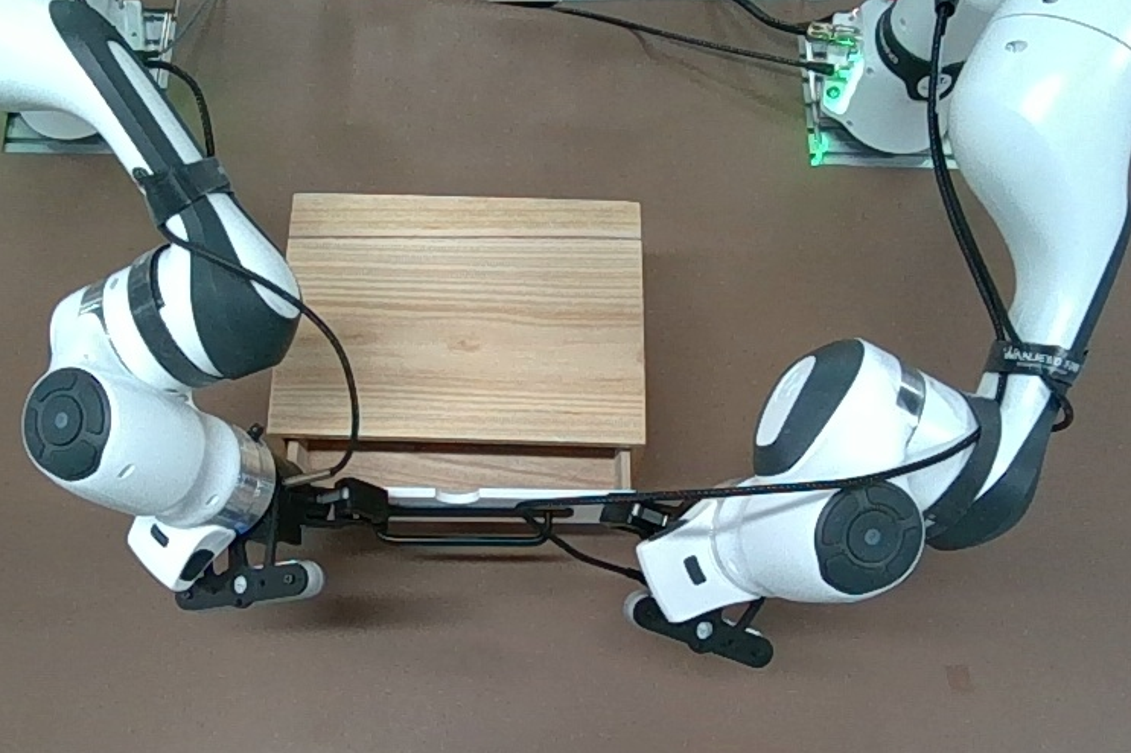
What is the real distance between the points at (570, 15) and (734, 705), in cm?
90.7
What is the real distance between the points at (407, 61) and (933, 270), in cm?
71.3
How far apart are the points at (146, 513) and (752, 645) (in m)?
0.458
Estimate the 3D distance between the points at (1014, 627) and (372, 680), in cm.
68.9
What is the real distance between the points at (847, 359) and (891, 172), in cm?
74.3
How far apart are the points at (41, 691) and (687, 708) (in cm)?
67.8
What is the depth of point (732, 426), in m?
1.141
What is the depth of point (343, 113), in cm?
127.0
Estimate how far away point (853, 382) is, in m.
0.624
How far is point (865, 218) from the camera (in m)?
1.223
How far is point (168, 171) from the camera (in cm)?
63.3
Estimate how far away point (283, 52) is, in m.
1.313
